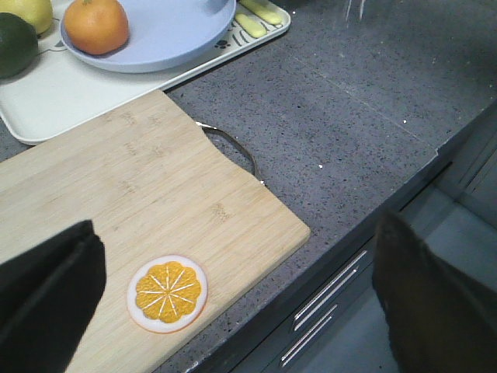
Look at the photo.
- What depth would a depth sensor at the camera report for the orange slice at (168, 289) in cm?
- About 28.2 centimetres.
- Is the orange slice at (168, 289)'s width bigger than 3 centimetres? (Y/N)
- Y.
- Estimate the distance between the camera and the wooden cutting board at (138, 171). Use cm.
- About 35.6 centimetres.
